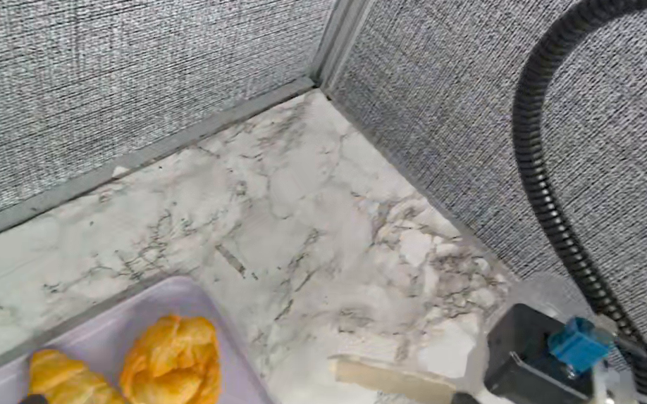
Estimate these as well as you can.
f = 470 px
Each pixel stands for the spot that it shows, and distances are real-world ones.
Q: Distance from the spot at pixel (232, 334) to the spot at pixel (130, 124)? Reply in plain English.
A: I get 26.0 cm.
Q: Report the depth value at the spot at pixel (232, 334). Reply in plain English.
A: 46.1 cm.
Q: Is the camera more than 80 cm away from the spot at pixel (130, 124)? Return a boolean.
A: false
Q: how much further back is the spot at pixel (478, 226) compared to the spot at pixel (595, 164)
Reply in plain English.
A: 13.8 cm more distance.
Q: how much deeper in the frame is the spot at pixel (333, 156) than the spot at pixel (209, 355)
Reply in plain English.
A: 25.0 cm behind.
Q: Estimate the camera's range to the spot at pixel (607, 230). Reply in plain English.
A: Close to 62.8 cm.
